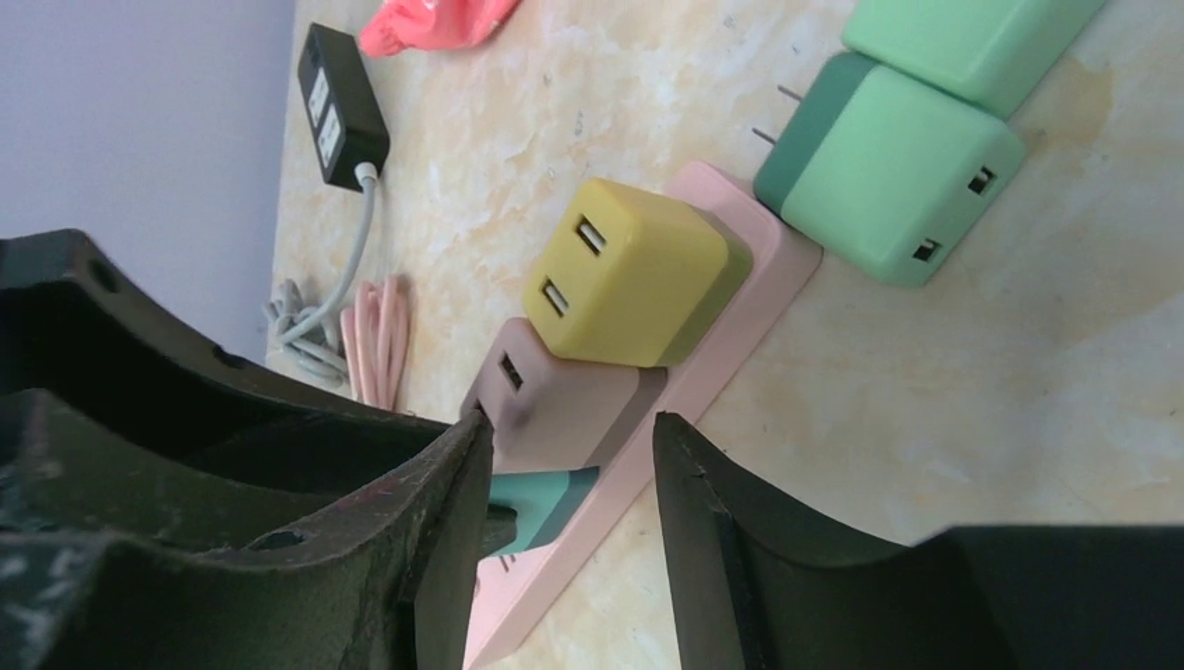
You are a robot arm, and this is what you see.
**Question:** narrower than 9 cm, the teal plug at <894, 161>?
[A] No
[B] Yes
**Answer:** [B] Yes

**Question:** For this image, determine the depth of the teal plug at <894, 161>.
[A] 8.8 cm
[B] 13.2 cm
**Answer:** [B] 13.2 cm

